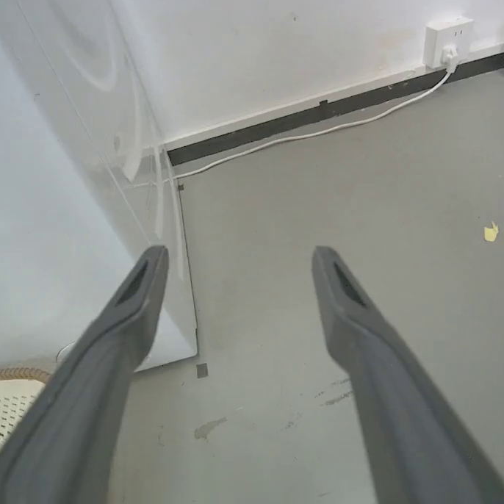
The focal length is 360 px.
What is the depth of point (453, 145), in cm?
72.5
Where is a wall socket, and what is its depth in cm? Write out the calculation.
Pixel: (454, 31)
Edges: (425, 42), (470, 42)
Size in the image = 470 - 425 = 45 px
Physical size ~ 10.0 cm
Depth = focal length * physical size / size in the image = 360 * 10.0 / 45 = 80.0 cm
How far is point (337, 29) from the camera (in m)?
0.746
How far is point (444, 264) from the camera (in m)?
0.554
